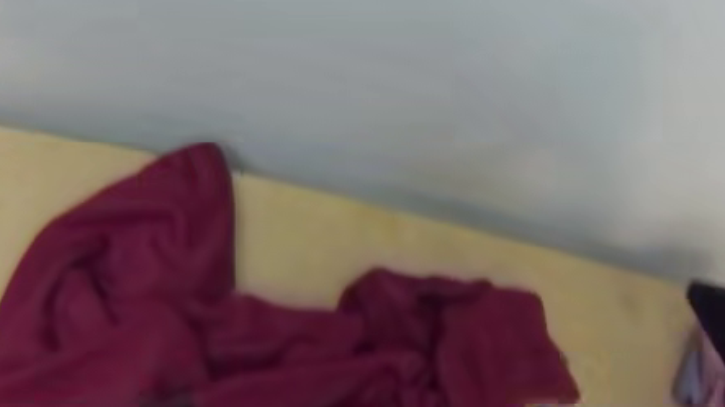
> When you look at this photo, can you tell me which of the two, the spot at pixel x=346, y=214 or the spot at pixel x=4, y=165, is positioned farther away from the camera that took it?
1) the spot at pixel x=4, y=165
2) the spot at pixel x=346, y=214
2
> The spot at pixel x=185, y=244 is less than 20 inches from camera, true?
1) No
2) Yes
2
> Say the depth of the spot at pixel x=719, y=308.
1) 6.2 inches
2) 9.7 inches
2
> What's the distance from my viewpoint to the spot at pixel x=31, y=120?
1) 24.0 inches
2) 14.8 inches
2
> The spot at pixel x=390, y=46 and the spot at pixel x=683, y=293: which one is nearer to the camera?
1) the spot at pixel x=683, y=293
2) the spot at pixel x=390, y=46
2
